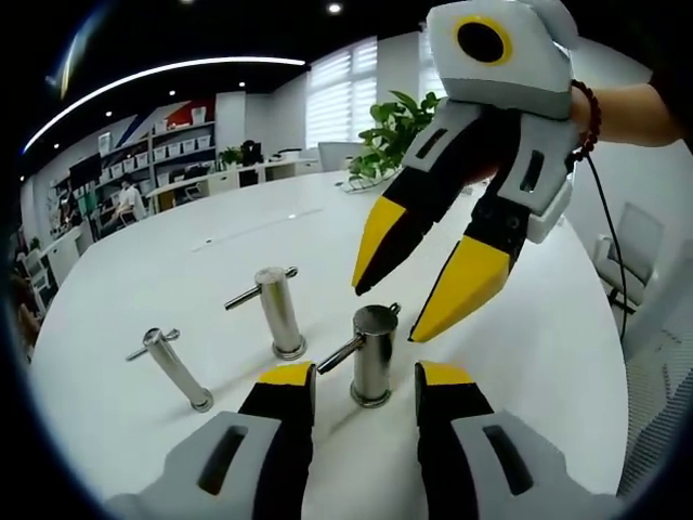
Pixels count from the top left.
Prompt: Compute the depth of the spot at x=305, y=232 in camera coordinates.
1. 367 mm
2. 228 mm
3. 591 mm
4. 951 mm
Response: 1

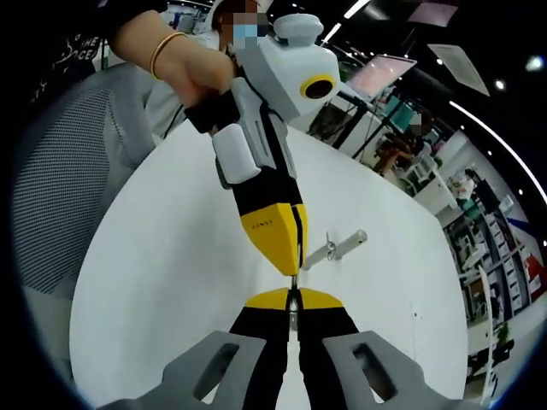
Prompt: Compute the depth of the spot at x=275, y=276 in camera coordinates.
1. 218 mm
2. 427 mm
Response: 1

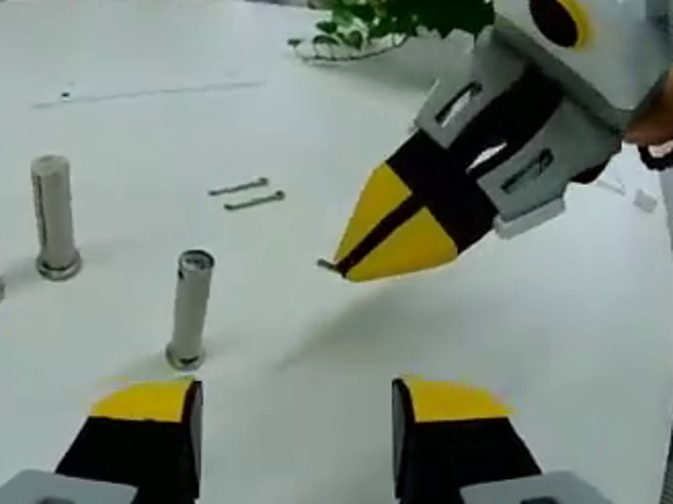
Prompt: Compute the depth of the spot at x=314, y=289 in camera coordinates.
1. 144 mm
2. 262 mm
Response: 2

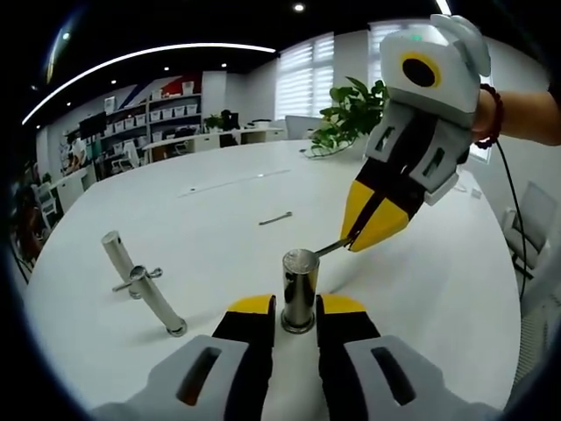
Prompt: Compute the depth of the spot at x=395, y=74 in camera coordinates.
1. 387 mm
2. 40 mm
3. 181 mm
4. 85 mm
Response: 4

